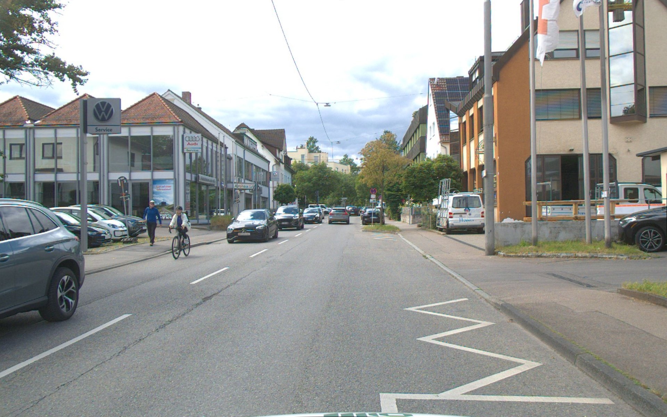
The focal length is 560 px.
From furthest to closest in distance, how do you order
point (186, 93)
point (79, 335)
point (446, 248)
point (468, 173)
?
point (186, 93) → point (468, 173) → point (446, 248) → point (79, 335)

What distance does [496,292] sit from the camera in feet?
32.6

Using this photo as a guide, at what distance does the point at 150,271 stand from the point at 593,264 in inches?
430

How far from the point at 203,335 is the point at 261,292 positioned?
3.17m

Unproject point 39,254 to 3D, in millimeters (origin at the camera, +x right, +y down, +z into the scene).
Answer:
(-3827, 605, 7160)

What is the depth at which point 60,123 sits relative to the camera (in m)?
37.9

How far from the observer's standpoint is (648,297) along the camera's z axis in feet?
26.9

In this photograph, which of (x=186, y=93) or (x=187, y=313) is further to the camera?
(x=186, y=93)

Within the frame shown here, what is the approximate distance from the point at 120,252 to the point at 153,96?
74.9ft

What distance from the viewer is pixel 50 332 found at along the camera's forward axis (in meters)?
7.00

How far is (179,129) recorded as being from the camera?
1473 inches

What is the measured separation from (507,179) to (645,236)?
12.9m

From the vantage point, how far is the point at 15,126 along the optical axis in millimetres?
37813

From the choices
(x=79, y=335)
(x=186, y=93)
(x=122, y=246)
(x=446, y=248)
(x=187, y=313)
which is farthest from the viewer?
(x=186, y=93)

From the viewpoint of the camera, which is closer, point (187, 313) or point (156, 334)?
point (156, 334)

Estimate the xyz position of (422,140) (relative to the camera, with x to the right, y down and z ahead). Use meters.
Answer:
(8.92, -6.58, 59.78)

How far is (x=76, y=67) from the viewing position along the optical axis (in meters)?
13.7

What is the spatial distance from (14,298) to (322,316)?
3.85m

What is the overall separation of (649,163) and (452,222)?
32.4 ft

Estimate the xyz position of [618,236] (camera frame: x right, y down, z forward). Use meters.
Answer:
(7.47, 0.79, 14.99)

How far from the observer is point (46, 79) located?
45.0ft

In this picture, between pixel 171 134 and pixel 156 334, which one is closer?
pixel 156 334

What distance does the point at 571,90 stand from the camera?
27.8m
